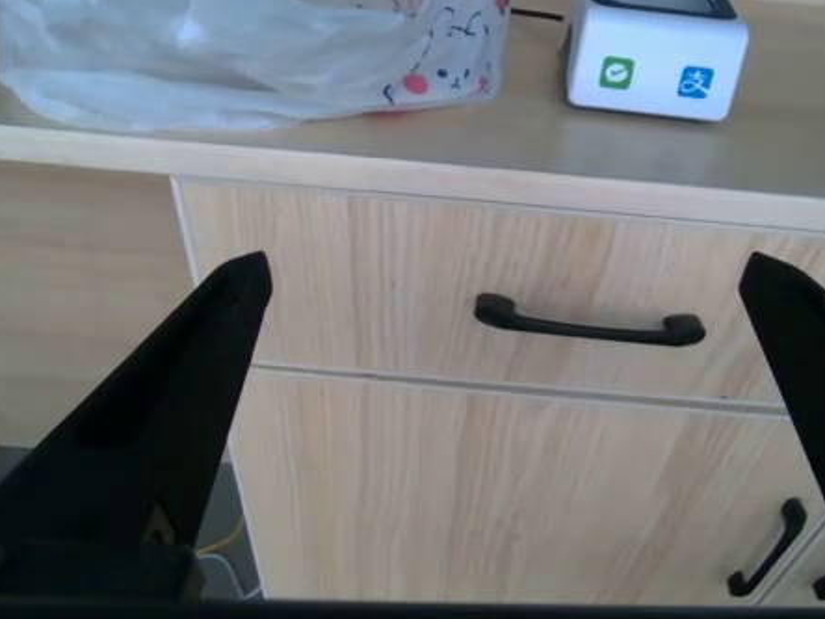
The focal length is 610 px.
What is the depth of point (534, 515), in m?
0.497
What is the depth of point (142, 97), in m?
0.276
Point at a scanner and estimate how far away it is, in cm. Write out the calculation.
Pixel: (653, 34)
Endpoints: (569, 30), (745, 50)
Span in the image = sqrt((745 - 569)^2 + (50 - 30)^2) = 177 px
True span: about 9.7 cm
Depth = focal length * true span / span in the image = 610 * 9.7 / 177 = 33.4 cm
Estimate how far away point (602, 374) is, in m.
0.387
